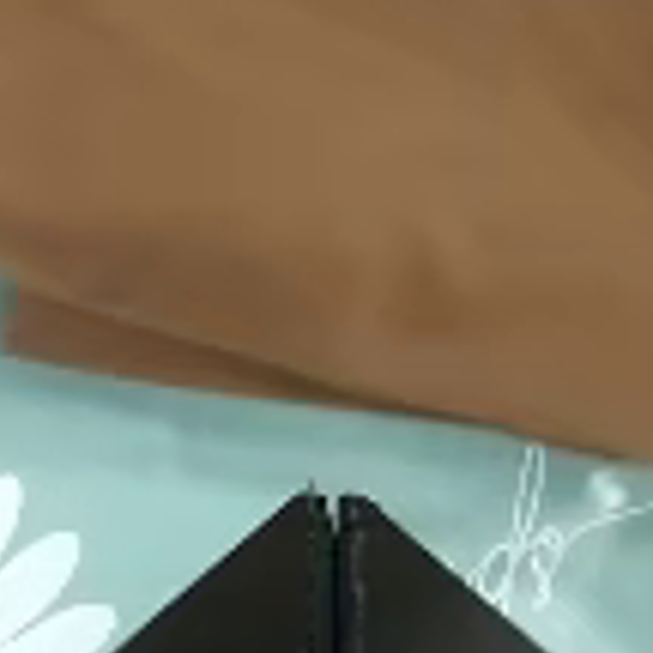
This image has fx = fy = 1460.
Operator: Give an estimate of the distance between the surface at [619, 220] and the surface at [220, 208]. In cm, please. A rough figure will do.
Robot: About 12 cm.
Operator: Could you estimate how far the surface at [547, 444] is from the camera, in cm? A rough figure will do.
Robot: 39 cm.
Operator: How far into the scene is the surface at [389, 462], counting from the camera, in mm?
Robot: The camera is 370 mm from the surface at [389, 462].
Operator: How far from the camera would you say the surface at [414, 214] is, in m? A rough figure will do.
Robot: Depth: 0.36 m.
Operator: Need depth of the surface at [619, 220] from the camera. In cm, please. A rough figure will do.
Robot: It's about 40 cm away.
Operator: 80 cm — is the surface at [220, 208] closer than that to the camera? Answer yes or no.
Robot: yes
